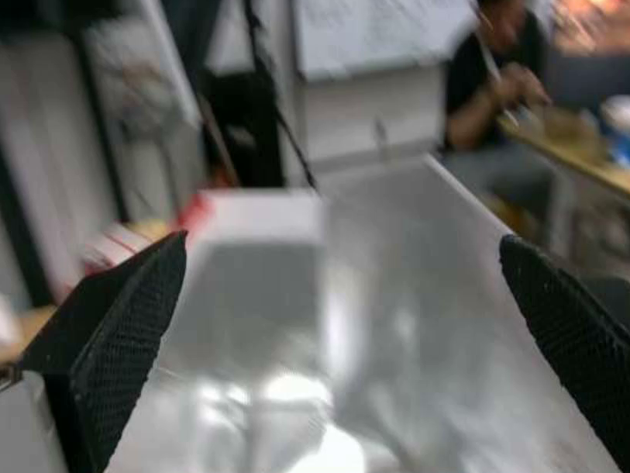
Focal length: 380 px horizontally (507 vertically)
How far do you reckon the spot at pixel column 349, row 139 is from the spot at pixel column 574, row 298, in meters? It's about 2.680m.
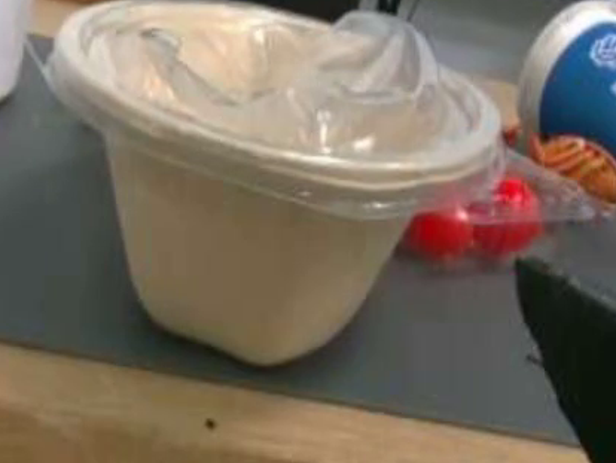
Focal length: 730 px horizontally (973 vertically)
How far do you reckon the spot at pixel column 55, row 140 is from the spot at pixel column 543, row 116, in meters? It's about 0.348m.
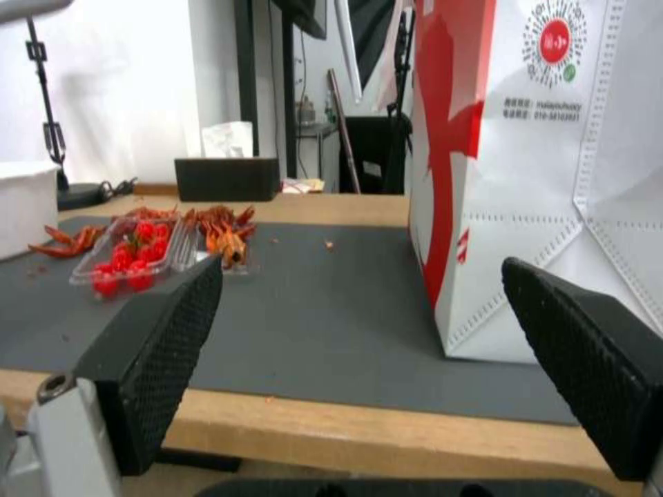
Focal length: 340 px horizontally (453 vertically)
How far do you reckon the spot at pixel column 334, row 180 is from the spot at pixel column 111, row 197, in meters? It's about 1.835m.
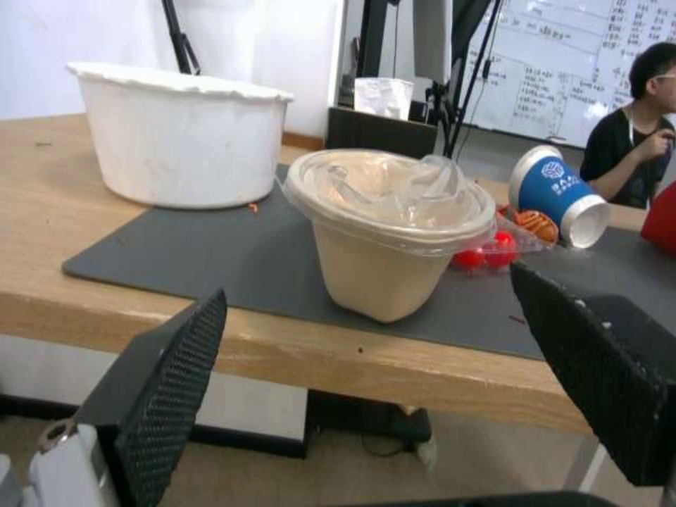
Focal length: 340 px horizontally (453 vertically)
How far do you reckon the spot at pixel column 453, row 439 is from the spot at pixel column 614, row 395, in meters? It's about 1.319m.
